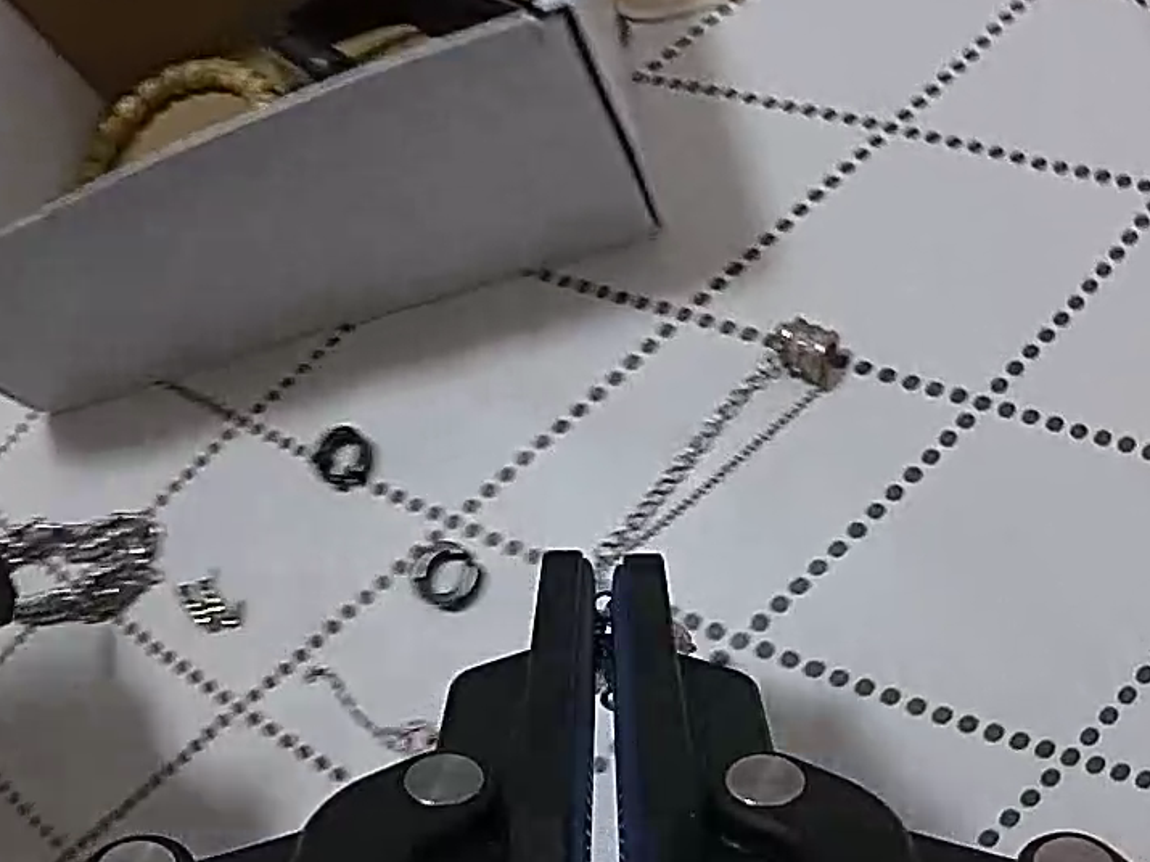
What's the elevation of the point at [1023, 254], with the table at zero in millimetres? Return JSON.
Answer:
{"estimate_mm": 0}
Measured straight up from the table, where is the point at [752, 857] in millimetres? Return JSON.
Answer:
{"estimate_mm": 94}
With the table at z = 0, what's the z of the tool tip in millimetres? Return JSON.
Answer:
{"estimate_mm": 52}
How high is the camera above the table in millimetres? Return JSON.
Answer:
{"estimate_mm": 179}
